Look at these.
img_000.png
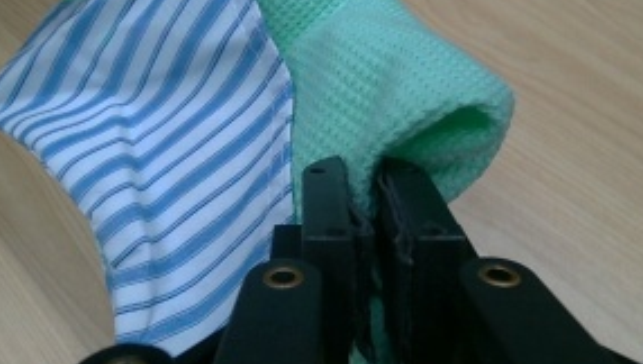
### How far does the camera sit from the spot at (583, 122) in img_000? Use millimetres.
236 mm

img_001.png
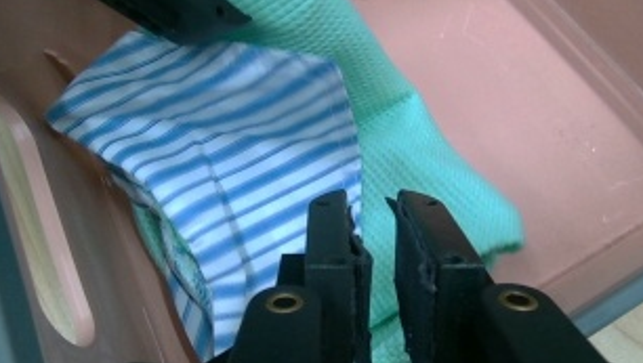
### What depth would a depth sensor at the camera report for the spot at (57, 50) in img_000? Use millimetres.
140 mm

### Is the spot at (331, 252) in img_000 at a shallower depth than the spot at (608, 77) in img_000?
yep

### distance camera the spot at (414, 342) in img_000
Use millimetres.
77 mm

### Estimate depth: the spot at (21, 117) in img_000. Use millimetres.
135 mm

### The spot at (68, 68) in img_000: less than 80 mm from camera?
nope

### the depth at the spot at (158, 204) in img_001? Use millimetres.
158 mm

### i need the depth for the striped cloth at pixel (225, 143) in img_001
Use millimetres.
163 mm

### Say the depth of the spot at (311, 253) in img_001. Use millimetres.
78 mm

